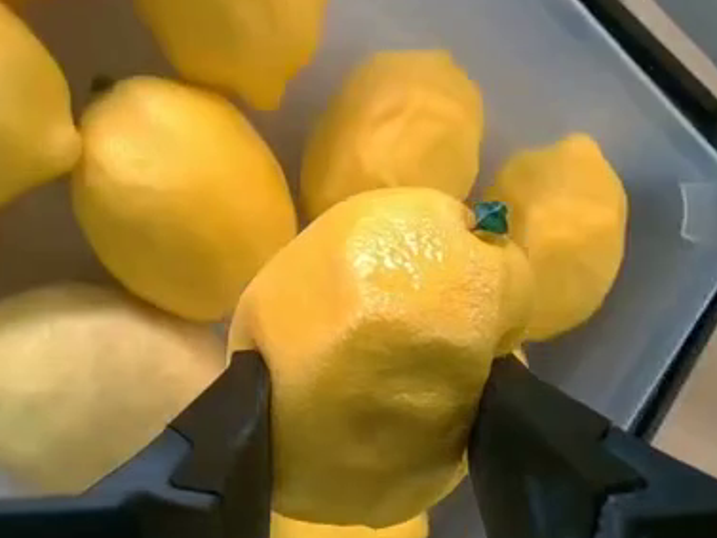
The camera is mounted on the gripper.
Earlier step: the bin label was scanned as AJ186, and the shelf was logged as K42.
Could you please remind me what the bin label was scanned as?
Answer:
AJ186
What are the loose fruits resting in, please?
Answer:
They are resting in a translucent, greyish plastic bin.
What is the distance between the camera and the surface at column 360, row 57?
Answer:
20.1 cm
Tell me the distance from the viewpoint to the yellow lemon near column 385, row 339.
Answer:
9.4 cm
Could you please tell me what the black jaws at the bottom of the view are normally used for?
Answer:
Gripping and holding objects
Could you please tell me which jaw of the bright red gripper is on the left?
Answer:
The gripper is not bright red; its jaws are black, and one of them is on the left.
